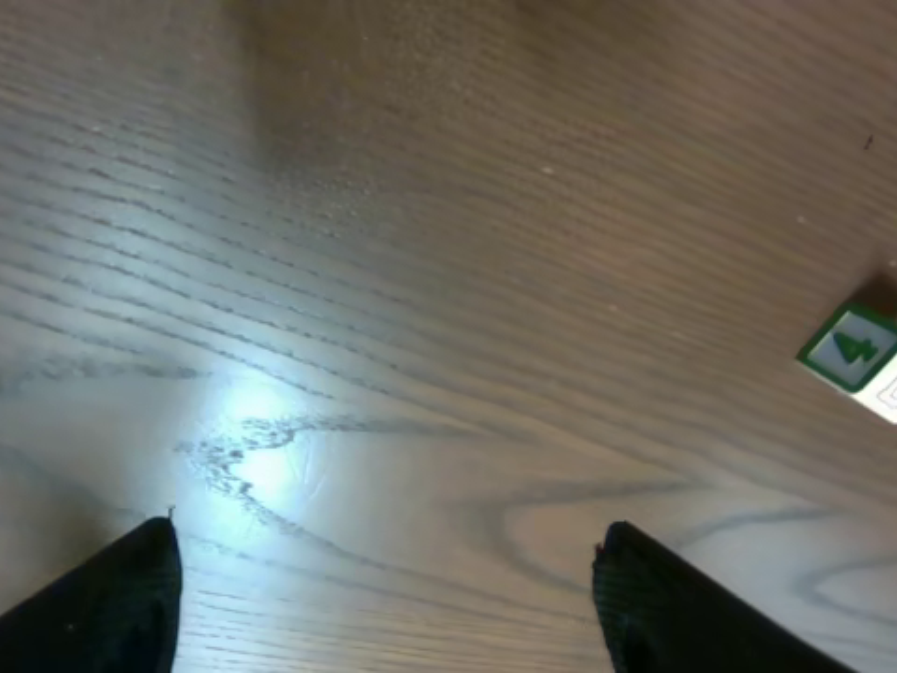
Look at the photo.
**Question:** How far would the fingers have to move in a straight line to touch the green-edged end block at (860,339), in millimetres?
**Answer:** 221 mm

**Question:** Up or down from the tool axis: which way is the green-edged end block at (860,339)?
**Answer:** down

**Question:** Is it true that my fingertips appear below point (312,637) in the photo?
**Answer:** no

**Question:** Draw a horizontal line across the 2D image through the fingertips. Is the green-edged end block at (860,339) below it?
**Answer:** no

